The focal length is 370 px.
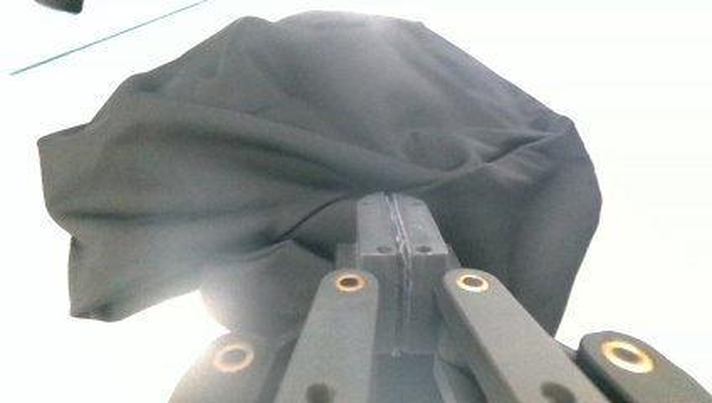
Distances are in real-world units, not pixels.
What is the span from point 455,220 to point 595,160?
9.1 cm

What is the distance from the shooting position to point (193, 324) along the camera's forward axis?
0.128m

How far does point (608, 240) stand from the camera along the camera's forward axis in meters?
0.143

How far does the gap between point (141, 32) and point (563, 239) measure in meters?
0.336

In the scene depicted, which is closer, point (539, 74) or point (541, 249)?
point (541, 249)

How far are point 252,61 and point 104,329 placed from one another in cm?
13.2

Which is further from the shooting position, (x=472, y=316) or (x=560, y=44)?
(x=560, y=44)

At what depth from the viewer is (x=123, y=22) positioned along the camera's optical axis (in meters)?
0.297

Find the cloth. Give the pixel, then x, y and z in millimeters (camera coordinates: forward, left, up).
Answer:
(319, 126), at (169, 16, 35)

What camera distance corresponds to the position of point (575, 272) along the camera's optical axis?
0.415 feet

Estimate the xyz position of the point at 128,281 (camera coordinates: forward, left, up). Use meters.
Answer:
(0.138, 0.086, -0.030)

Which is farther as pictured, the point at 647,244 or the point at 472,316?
the point at 647,244

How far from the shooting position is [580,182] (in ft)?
0.496

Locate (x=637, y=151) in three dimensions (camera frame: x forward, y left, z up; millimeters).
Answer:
(175, -137, 24)

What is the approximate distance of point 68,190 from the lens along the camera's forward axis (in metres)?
0.169

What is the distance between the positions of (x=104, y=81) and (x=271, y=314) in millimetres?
236

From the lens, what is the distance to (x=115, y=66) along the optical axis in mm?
267

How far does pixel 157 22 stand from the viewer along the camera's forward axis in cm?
30.5
